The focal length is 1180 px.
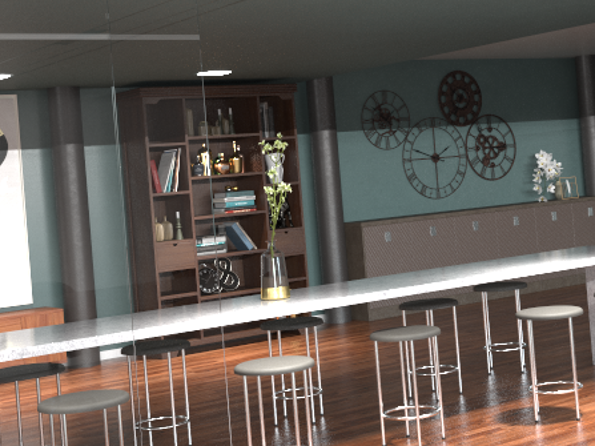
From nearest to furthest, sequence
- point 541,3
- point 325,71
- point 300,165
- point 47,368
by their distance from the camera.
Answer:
point 47,368
point 541,3
point 325,71
point 300,165

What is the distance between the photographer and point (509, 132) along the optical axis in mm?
11222

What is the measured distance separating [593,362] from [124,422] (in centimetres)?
455

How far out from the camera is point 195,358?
9.79ft

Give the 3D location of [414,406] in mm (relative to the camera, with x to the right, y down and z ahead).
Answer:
(544, 848, 5494)

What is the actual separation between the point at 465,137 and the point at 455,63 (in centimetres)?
70

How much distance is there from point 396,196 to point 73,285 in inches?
309

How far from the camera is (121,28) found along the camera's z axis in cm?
289

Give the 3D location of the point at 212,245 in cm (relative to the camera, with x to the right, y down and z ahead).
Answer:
(-21, 6, 301)

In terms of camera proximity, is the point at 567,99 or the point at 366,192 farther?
the point at 567,99

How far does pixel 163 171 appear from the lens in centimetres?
294

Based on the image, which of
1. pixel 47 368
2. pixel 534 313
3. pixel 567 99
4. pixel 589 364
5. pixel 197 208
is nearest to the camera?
pixel 47 368

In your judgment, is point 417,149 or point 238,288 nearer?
point 238,288

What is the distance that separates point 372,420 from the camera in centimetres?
597

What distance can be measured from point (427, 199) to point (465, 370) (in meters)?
3.78

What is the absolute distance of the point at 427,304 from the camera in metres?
6.29

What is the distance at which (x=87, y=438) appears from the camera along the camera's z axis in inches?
111

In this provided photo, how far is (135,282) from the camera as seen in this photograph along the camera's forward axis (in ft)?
9.52

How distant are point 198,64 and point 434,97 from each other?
26.1 feet

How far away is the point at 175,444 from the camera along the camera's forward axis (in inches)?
116

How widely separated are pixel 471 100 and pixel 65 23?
27.8ft

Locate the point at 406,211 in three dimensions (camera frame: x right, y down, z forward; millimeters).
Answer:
(981, -108, 10579)

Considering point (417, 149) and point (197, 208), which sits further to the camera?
point (417, 149)
